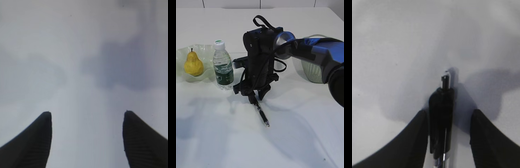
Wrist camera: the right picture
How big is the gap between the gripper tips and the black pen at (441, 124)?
0.012 m

